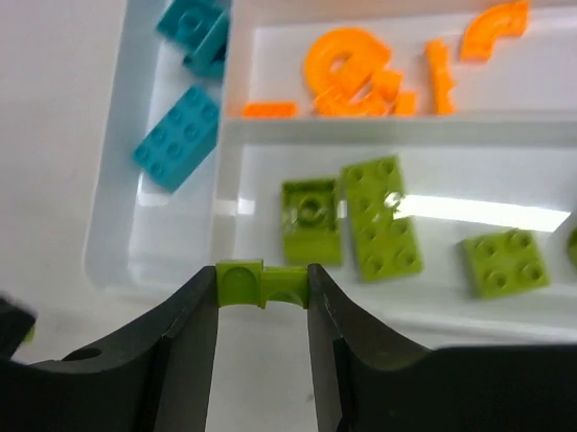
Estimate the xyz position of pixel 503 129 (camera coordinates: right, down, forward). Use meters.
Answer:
(0.119, -0.048, 0.230)

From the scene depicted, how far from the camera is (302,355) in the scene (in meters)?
0.239

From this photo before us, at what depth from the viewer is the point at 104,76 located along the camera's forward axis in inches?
11.78

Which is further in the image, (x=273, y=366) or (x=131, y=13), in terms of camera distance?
(x=131, y=13)

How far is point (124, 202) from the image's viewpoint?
0.890 feet

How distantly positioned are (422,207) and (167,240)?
159 mm

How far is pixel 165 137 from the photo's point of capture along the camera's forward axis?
25.4 cm

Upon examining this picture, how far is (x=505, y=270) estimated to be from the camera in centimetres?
20.2

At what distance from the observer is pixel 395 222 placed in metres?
0.217

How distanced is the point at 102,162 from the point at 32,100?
118mm

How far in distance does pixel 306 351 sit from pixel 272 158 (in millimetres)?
117

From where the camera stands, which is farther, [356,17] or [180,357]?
[356,17]

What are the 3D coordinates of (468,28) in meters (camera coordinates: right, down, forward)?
(0.101, -0.106, 0.234)

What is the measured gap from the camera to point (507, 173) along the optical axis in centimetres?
22.6

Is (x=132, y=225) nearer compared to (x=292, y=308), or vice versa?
(x=292, y=308)

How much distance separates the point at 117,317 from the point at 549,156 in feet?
0.903

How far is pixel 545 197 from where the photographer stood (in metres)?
0.220

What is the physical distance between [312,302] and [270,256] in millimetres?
129

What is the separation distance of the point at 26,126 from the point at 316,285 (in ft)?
0.971

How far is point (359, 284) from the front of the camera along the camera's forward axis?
0.234 meters

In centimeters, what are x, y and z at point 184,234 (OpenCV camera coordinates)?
(-6.7, 1.2, 26.5)

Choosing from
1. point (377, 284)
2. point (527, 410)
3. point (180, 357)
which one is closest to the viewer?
point (527, 410)

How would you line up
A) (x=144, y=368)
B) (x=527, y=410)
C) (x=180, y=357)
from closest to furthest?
(x=527, y=410) → (x=144, y=368) → (x=180, y=357)
